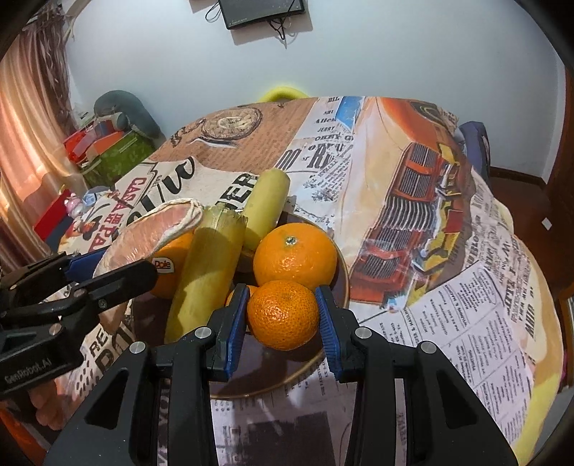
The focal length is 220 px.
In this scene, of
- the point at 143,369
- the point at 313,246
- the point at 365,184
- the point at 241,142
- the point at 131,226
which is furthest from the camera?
the point at 241,142

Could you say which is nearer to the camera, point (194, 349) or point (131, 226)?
point (194, 349)

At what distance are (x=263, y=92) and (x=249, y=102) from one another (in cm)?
10.6

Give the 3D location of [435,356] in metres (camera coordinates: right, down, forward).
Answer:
(0.056, 0.043, 0.057)

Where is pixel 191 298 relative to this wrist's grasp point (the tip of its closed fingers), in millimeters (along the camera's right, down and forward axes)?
(-60, 4, 5)

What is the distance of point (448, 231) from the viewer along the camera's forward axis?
0.171m

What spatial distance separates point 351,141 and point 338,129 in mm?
46

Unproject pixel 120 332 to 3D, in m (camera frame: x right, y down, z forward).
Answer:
(-0.170, 0.101, 0.174)

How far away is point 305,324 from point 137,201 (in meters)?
0.373

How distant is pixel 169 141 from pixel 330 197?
41.0 cm

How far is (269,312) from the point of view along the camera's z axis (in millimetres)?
99

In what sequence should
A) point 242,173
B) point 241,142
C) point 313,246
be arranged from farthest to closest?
point 241,142, point 242,173, point 313,246

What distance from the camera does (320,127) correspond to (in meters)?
0.352

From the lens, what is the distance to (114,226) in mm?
299

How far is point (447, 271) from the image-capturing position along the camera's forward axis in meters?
0.149

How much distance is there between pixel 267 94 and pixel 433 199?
1.111 meters

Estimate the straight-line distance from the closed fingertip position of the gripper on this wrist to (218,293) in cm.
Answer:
4.5

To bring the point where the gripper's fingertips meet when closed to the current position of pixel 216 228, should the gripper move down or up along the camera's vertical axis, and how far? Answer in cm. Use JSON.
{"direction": "up", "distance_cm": 4.3}

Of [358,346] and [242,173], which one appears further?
[242,173]

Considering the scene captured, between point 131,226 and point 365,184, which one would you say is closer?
point 131,226

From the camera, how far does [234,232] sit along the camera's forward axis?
0.508 feet

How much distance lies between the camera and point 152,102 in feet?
3.612

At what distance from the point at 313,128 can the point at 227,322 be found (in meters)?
0.369

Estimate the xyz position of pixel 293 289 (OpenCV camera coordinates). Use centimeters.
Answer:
(0.6, 2.6, 10.7)

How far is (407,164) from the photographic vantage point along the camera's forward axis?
0.241 m

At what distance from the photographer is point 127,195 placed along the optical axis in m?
0.346

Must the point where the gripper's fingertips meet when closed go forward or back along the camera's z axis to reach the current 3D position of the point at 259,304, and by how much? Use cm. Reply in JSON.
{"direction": "back", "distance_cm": 2.7}
